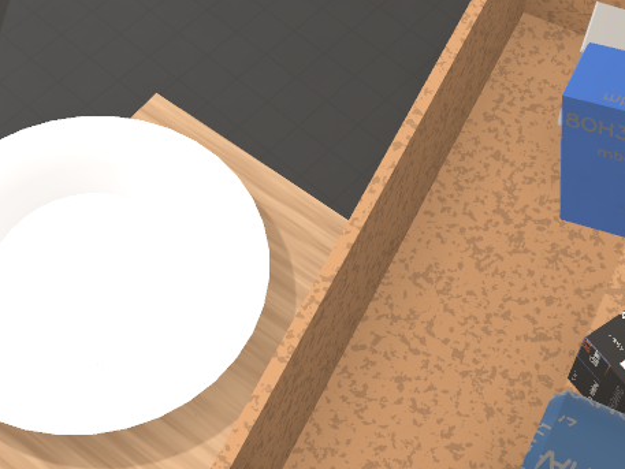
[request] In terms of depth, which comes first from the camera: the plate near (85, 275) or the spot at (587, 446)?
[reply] The spot at (587, 446)
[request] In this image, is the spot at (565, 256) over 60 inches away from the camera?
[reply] No
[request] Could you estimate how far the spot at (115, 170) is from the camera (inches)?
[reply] 32.0 inches
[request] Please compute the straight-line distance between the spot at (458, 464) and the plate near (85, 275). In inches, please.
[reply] 8.8 inches
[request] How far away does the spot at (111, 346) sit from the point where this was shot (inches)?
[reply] 30.0 inches
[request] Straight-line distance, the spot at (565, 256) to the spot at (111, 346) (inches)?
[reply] 10.0 inches
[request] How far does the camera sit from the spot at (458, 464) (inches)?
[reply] 28.9 inches
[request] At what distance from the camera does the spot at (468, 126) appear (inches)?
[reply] 33.1 inches
